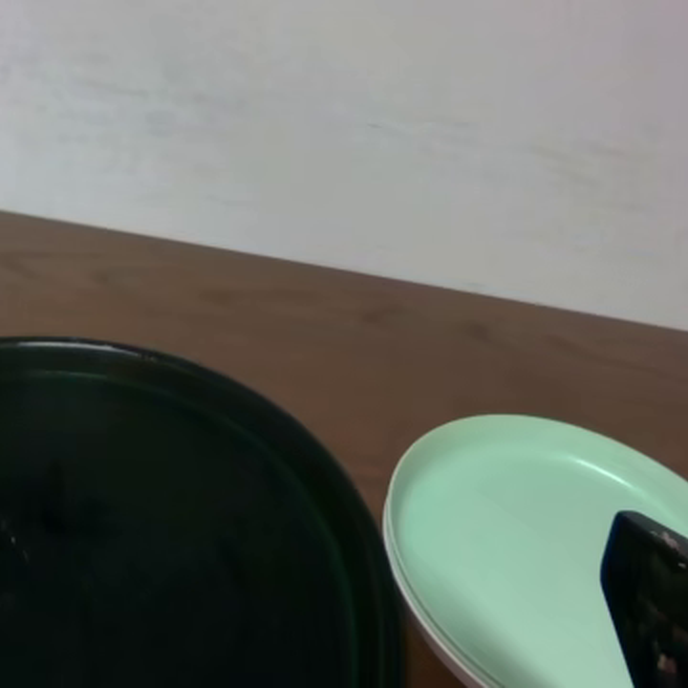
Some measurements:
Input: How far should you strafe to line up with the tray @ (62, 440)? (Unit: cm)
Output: Left by 12.9 cm
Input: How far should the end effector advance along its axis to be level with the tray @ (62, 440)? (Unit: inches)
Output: 8.9 in
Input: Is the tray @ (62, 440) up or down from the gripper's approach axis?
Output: Down
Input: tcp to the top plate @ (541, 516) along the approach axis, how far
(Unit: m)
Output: 0.190 m
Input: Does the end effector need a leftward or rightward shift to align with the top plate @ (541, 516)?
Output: Right
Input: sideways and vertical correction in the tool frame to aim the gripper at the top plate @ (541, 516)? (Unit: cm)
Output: Right by 13.6 cm and down by 15.1 cm
